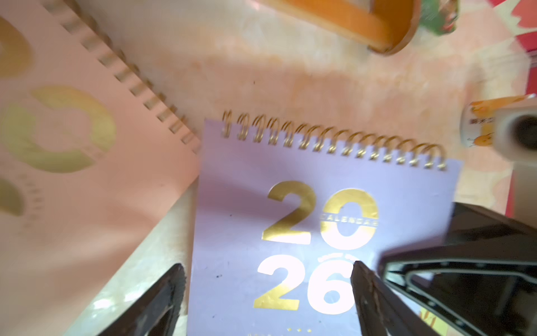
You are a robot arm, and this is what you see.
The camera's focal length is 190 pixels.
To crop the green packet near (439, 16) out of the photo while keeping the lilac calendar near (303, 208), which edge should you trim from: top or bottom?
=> Top.
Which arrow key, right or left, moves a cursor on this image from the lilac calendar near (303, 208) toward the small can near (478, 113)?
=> Right.
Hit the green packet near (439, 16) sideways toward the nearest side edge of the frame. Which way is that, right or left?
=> Right.
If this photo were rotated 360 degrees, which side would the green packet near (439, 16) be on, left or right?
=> Right.
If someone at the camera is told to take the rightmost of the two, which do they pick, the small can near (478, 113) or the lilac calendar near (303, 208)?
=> The small can.
